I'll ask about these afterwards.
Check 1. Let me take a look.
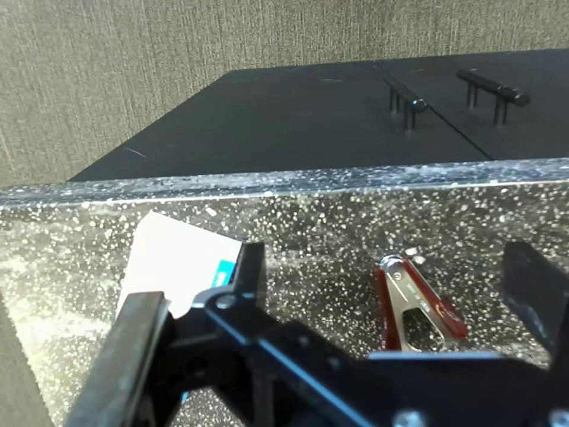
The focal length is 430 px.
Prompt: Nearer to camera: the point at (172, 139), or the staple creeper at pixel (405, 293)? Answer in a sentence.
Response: Depth-wise, of the point at (172, 139) and the staple creeper at pixel (405, 293), the nearer is the staple creeper at pixel (405, 293).

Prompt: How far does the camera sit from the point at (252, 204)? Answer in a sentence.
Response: The estimated depth of the point at (252, 204) from the camera is 24.3cm.

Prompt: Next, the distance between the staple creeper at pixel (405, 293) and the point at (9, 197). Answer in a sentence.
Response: Measured point to point, the staple creeper at pixel (405, 293) and the point at (9, 197) are 23.5cm apart.

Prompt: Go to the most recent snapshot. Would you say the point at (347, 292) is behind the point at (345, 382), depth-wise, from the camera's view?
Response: Yes

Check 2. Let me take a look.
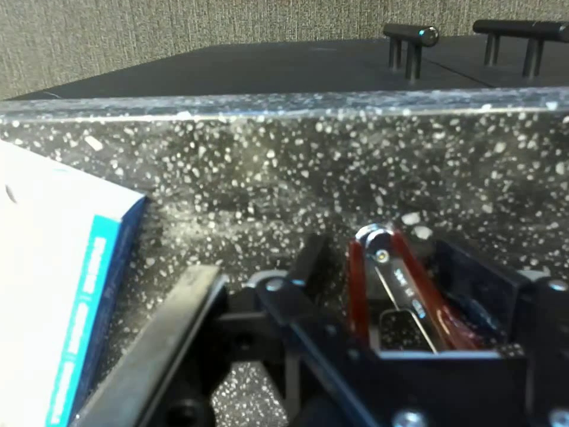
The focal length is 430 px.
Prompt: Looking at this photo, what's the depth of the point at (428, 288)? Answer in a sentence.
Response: The point at (428, 288) sits 14.3cm from the camera.

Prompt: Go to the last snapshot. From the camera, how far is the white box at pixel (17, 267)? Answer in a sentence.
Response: The white box at pixel (17, 267) appears at a camera distance of 14.9cm.

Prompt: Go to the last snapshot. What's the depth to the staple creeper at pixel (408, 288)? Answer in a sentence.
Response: From the lens, the staple creeper at pixel (408, 288) is about 14.9cm away.

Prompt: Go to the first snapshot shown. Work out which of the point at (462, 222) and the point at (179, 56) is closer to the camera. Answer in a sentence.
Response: Comparing the point at (462, 222) and the point at (179, 56), the smaller distance from the camera belongs to the point at (462, 222).

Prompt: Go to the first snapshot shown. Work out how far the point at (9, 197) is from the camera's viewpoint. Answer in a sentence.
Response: The image puts the point at (9, 197) at a depth of 26.4cm.

